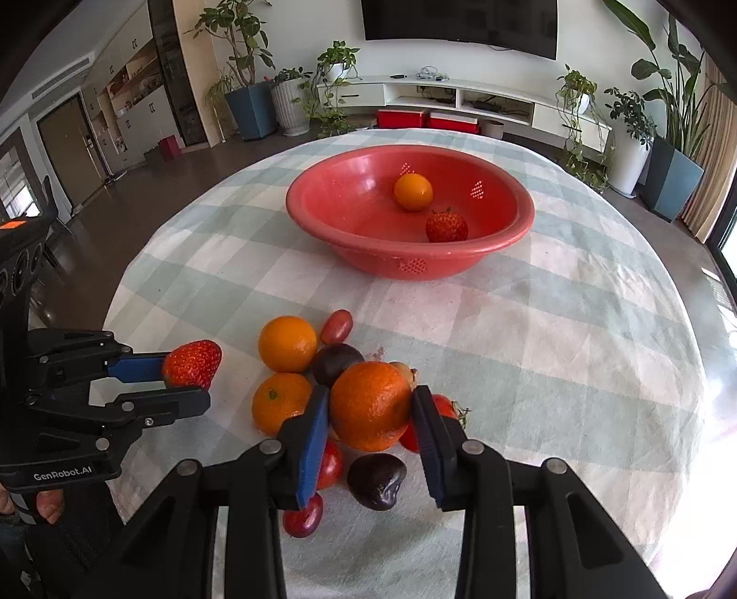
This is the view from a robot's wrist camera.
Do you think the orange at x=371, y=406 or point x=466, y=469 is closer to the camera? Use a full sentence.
Out of the orange at x=371, y=406 and point x=466, y=469, closest to the camera is point x=466, y=469.
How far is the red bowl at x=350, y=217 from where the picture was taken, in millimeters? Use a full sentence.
Measured from the camera, the red bowl at x=350, y=217 is 268 mm away.
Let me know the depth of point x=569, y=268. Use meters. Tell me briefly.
The distance from the camera to point x=569, y=268 is 0.22 m.
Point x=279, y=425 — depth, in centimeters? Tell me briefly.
Point x=279, y=425 lies at roughly 13 cm from the camera.
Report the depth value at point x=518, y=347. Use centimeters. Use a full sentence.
Seen from the camera, point x=518, y=347 lies at a depth of 17 cm.
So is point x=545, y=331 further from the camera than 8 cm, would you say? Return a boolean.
True
